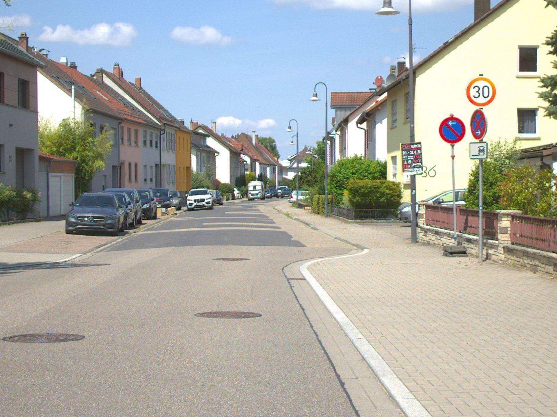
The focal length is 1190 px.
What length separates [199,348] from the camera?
1150cm

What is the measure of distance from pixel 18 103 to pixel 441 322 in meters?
45.1

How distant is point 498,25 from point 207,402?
4610 centimetres

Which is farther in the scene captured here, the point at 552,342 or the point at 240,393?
the point at 552,342

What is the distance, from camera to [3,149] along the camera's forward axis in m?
53.4

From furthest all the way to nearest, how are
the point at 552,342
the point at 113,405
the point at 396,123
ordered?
the point at 396,123
the point at 552,342
the point at 113,405

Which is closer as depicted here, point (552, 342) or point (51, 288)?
point (552, 342)

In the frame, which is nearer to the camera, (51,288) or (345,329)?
(345,329)

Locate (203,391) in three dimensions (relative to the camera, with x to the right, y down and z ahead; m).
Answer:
(-0.58, 1.40, 9.17)

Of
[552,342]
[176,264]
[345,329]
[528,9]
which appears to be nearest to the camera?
[552,342]

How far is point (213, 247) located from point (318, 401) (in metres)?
21.2

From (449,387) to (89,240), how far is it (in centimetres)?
2808

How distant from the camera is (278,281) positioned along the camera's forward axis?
19955 millimetres

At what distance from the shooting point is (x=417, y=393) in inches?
353

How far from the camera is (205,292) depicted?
1776 centimetres

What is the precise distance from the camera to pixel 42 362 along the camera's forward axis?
34.0 ft

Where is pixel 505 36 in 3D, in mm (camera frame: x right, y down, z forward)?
(9999, -7509, 52563)

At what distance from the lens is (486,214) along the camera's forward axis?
2572 centimetres

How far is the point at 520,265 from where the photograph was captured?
71.4ft

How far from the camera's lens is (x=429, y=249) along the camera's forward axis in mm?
28512

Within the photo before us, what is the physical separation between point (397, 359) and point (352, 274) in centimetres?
1033

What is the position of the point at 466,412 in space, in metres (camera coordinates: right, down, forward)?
(1.28, 1.38, 8.14)

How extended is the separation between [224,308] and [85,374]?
18.4 ft
